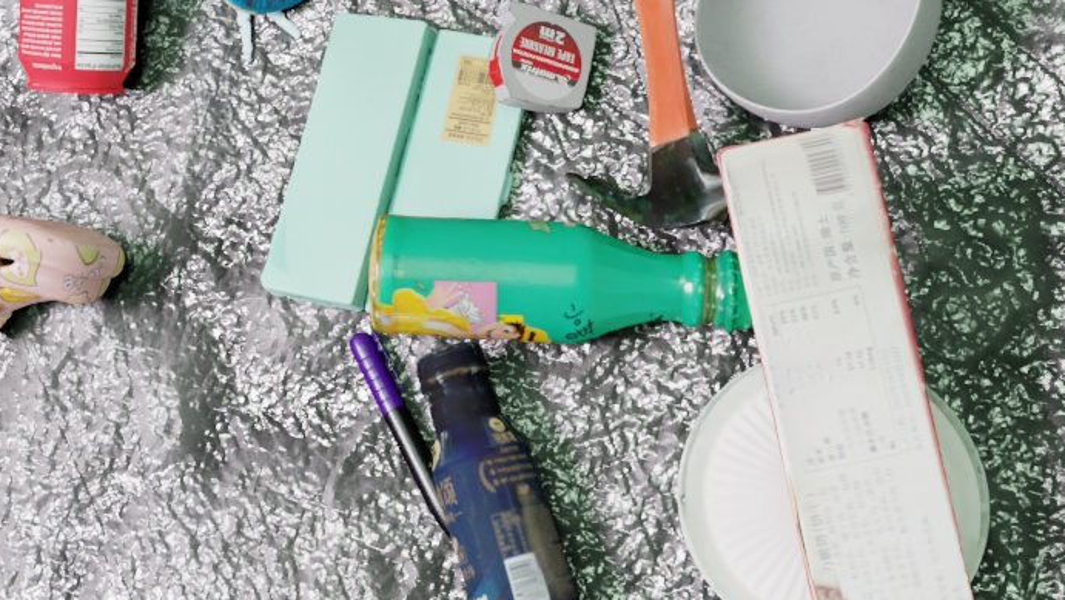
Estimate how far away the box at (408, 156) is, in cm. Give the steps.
Edge pixels: (423, 21), (341, 309)
True span across the line of sight: about 18.3 cm
Apparent span = sqrt((423 - 341)^2 + (309 - 21)^2) = 299 px
Focal length: about 1410 px
Depth = focal length * true span / apparent span = 1410 * 18.3 / 299 = 86.3 cm
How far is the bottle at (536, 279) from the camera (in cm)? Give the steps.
Edge pixels: (367, 275), (744, 289)
True span across the line of sight: about 21.0 cm
Apparent span = sqrt((744 - 367)^2 + (289 - 275)^2) = 377 px
Depth = focal length * true span / apparent span = 1410 * 21.0 / 377 = 78.5 cm
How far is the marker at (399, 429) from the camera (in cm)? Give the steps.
Edge pixels: (353, 333), (447, 530)
True span across the line of sight: about 12.6 cm
Apparent span = sqrt((447 - 353)^2 + (530 - 333)^2) = 218 px
Depth = focal length * true span / apparent span = 1410 * 12.6 / 218 = 81.5 cm
